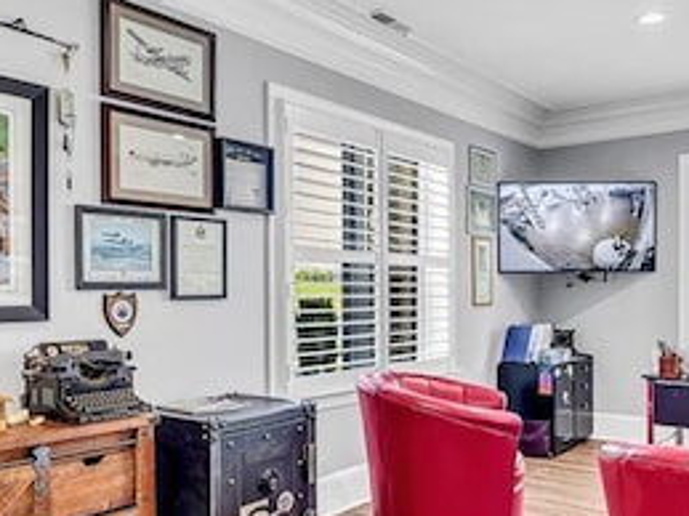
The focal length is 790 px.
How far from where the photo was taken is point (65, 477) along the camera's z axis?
8.08 feet

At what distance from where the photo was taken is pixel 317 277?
4.18 metres

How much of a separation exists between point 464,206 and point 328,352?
5.66 feet

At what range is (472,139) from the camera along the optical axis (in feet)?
18.1

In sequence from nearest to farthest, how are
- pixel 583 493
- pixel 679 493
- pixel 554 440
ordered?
1. pixel 679 493
2. pixel 583 493
3. pixel 554 440

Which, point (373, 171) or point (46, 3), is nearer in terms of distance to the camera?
point (46, 3)

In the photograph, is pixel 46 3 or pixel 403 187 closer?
pixel 46 3

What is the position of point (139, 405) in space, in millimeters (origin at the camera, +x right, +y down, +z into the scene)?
(-697, 514, 2740)

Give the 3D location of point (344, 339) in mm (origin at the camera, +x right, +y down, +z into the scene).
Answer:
(11, 454, 4322)

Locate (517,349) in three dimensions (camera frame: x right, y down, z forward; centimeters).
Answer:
(125, 66, 552)

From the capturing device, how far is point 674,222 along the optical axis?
5.63 m

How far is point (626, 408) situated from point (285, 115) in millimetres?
3537

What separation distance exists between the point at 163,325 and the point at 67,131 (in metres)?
0.84

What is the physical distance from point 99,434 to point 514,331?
3662 mm

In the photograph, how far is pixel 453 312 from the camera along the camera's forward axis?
17.2 feet

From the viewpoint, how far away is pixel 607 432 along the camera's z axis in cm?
582

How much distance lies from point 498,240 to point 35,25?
3.65 meters

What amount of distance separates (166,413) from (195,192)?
3.16ft

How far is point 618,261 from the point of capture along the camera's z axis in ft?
18.2

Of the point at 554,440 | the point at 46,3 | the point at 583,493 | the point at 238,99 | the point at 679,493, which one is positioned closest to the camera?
the point at 679,493

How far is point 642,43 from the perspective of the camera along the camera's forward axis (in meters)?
4.46

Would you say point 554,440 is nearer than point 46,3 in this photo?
No

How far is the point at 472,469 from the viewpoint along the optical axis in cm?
324
